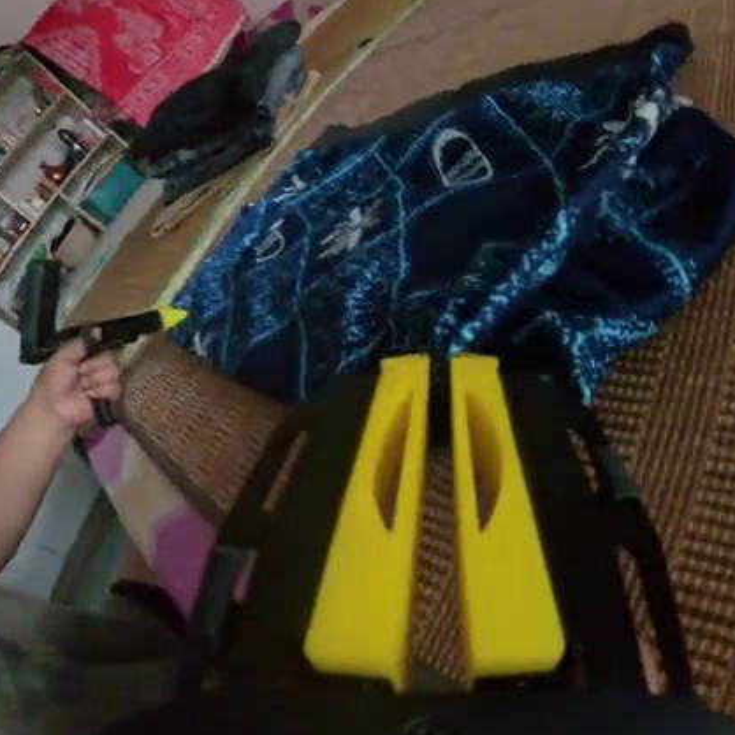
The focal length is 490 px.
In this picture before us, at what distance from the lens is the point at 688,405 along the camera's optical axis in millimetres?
233

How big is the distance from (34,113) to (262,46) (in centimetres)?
305.7

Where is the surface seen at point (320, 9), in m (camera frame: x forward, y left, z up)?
(2.645, 0.353, 2.225)

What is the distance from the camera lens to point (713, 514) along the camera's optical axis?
0.198 metres

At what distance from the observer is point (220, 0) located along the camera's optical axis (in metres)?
2.823

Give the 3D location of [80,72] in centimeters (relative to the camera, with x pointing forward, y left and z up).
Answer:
(259.4, 190.3, 184.7)

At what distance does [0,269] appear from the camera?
9.460 ft

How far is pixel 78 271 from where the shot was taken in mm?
2932

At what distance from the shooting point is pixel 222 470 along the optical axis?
46.3 centimetres

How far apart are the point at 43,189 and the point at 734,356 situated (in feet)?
12.798

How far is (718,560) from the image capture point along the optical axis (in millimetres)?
185

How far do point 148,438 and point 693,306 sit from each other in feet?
2.015

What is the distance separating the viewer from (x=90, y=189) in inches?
122.94

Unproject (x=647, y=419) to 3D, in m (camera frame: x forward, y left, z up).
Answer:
(0.246, -0.155, -0.029)

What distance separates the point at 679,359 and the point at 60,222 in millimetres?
3845

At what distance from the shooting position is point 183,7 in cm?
274.7

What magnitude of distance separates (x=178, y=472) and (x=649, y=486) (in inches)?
18.58

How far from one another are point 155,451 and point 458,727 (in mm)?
619
